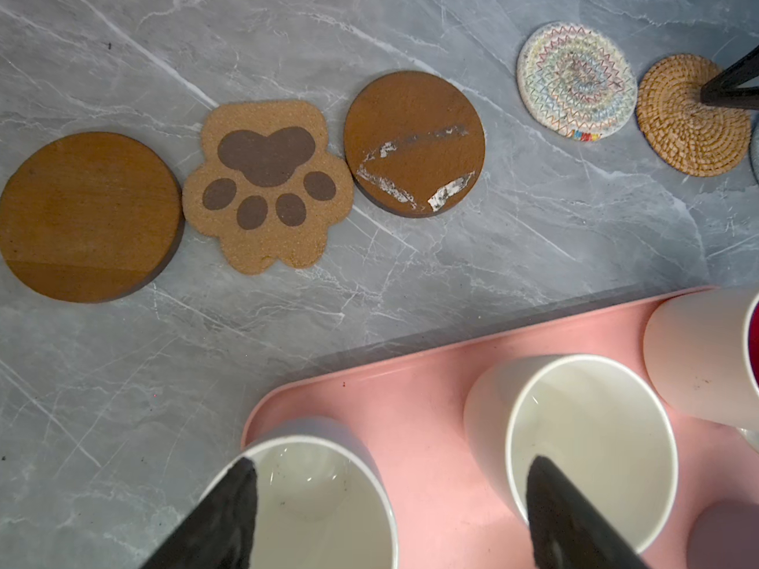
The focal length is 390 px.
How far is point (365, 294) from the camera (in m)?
0.279
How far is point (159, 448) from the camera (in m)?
0.245
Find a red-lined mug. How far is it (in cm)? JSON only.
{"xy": [718, 351], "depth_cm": 22.9}
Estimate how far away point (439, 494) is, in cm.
25.7
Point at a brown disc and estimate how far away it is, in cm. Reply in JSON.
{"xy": [89, 221], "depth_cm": 25.5}
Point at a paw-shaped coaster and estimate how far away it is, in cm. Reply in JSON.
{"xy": [270, 190], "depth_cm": 27.9}
